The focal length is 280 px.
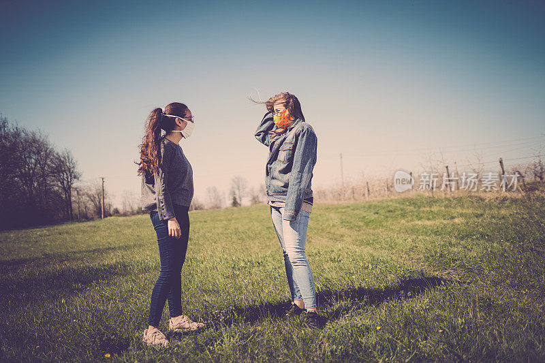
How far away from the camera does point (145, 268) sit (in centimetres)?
613

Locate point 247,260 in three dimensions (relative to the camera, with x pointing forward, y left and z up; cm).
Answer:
(612, 55, -174)

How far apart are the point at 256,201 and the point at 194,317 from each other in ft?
201

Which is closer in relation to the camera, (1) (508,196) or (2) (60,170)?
(1) (508,196)

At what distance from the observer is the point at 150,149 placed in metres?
2.65

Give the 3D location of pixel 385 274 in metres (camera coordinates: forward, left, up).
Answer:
(4.50, -1.83, -1.51)

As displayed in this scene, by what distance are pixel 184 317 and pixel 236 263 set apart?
2.97 metres

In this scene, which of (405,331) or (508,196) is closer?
(405,331)

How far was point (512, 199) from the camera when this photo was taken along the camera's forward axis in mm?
13688

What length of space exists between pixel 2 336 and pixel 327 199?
41568 millimetres

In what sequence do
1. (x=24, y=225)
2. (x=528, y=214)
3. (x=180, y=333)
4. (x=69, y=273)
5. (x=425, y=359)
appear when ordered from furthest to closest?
(x=24, y=225) → (x=528, y=214) → (x=69, y=273) → (x=180, y=333) → (x=425, y=359)

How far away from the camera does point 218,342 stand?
261 centimetres

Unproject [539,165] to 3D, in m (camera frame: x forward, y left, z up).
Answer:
(17.14, -16.45, 0.96)

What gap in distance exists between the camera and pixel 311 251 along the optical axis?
6.73 m

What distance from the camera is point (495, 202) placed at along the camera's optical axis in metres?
13.4

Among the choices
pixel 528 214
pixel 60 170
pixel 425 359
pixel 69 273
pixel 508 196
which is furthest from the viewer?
pixel 60 170

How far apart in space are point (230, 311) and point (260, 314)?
0.37 m

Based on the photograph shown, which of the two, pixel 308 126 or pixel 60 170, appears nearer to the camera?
pixel 308 126

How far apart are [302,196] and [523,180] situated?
19.3 m

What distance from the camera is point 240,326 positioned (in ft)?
9.43

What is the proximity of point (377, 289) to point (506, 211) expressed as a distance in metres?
10.3

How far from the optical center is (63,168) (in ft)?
141

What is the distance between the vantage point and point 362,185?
127 feet
